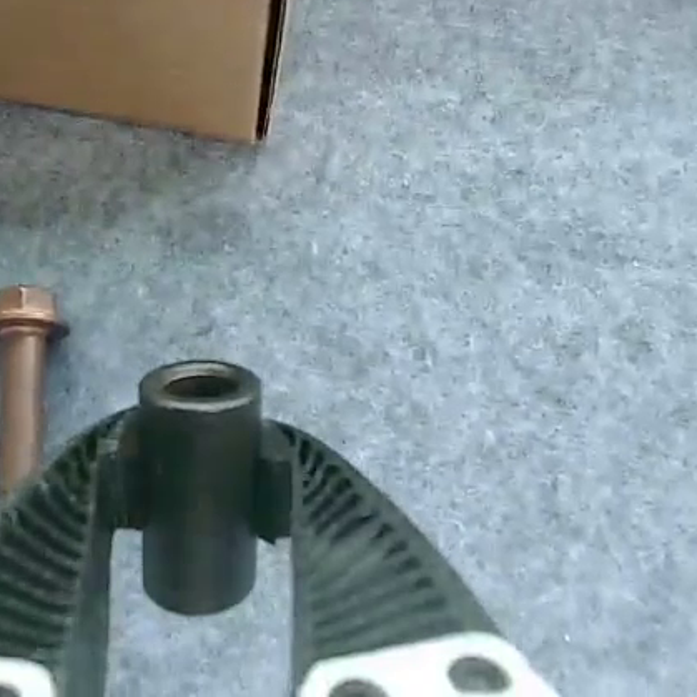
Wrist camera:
Relative to the camera, the bolt at column 19, row 381 sits at a depth of 16.8 cm.
The width across the black sleeve at column 197, row 506 works out to 2.0 cm.
Taking its longest dimension, the black sleeve at column 197, row 506 measures about 3.9 cm.
From the viewpoint of this photo, the black sleeve at column 197, row 506 is 11.3 cm away.
